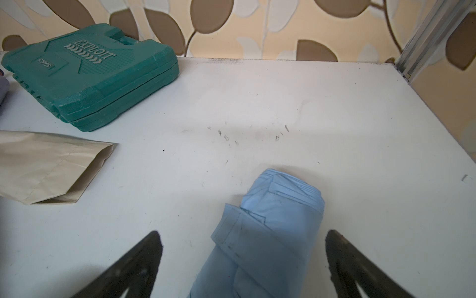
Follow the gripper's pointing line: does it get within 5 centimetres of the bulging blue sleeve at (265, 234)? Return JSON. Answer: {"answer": true}
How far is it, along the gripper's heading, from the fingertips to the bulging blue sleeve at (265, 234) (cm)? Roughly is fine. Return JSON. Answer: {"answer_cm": 2}
